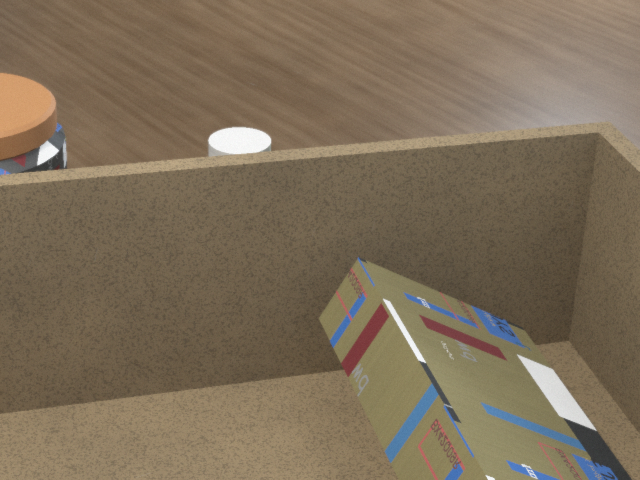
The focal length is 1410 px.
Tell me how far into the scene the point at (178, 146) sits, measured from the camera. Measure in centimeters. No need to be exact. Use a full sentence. The camera sees the point at (178, 146) at a depth of 91 cm.
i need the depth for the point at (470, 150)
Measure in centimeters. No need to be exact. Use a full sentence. The camera is separated from the point at (470, 150) by 65 cm.
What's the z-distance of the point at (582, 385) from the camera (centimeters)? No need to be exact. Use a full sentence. From where the picture was taken, the point at (582, 385) is about 68 cm away.
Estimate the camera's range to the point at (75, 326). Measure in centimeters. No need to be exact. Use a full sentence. Looking through the camera, the point at (75, 326) is about 64 cm away.
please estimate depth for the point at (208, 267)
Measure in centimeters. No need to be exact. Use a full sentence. Relative to the camera, the point at (208, 267) sits at a depth of 64 cm.
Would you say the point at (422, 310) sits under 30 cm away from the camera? no
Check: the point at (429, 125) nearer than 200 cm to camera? yes
